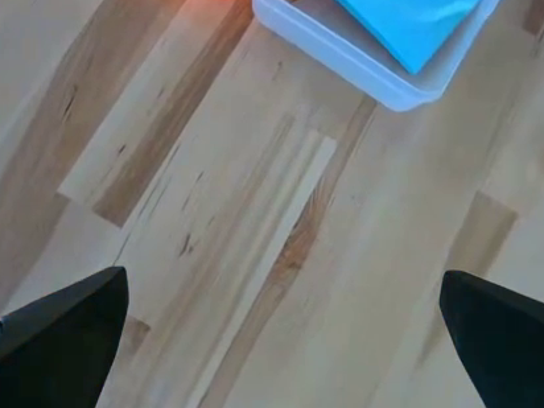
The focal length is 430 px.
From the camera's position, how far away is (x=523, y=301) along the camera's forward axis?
87 mm

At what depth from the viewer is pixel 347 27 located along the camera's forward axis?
0.961 feet

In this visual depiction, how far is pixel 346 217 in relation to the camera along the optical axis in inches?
10.59

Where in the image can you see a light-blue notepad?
(409, 7)

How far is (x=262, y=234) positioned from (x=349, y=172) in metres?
0.069

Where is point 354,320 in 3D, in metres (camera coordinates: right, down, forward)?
(0.049, 0.070, 0.258)

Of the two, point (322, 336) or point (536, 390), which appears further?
point (322, 336)

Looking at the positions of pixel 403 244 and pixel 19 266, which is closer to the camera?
pixel 19 266

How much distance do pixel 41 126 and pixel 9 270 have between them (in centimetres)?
8.7

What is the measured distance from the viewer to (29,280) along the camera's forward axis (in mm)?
235

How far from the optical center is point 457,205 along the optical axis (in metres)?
0.281

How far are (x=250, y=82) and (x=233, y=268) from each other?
119 mm

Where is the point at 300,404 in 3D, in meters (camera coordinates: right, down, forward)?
(0.016, 0.117, 0.246)

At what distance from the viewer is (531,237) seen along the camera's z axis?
0.934 feet

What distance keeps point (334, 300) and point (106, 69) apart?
20.1 cm

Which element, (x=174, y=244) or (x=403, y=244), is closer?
(x=174, y=244)

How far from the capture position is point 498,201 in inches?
11.26

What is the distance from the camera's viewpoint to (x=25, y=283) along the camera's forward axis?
0.769 ft
